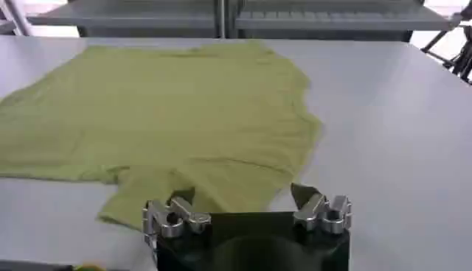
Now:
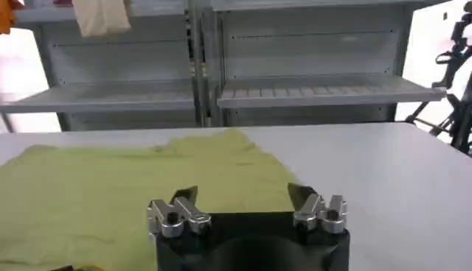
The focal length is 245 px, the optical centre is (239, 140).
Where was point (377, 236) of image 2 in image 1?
[358, 108]
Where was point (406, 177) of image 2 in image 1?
[392, 78]
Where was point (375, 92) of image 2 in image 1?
[390, 18]
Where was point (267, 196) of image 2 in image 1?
[283, 84]
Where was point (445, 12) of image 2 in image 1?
out of view
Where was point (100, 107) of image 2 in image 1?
[124, 22]
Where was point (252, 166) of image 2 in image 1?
[272, 65]
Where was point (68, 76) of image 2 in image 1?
out of view
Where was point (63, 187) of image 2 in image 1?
[128, 73]
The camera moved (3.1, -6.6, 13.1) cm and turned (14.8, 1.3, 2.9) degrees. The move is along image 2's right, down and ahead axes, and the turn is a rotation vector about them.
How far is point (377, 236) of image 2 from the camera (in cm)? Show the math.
Same point in image 1: (358, 108)
Lens distortion: small
Corrected for the turn = (358, 108) rotated by (-14.8, -1.3, -2.9) degrees = (351, 166)
Shift in y = 166 - 236 = -70 px
Pixels from centre = 166 - 140 = 26 px
Depth = (focal length * move down - pixels from centre * move ahead) / shift = (245 * (-6.6) - 26 * 13.1) / (-70) = (-1617 - 340.6) / (-70) = -1957.6 / (-70) = 28.0 cm
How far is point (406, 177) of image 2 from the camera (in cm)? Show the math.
Same point in image 1: (392, 78)
Lens distortion: small
Corrected for the turn = (392, 78) rotated by (-14.8, -1.3, -2.9) degrees = (378, 136)
Shift in y = 136 - 177 = -41 px
Pixels from centre = 136 - 140 = -4 px
Depth = (focal length * move down - pixels from centre * move ahead) / shift = (245 * (-6.6) - (-4) * 13.1) / (-41) = (-1617 - (-52.4)) / (-41) = -1564.6 / (-41) = 38.2 cm
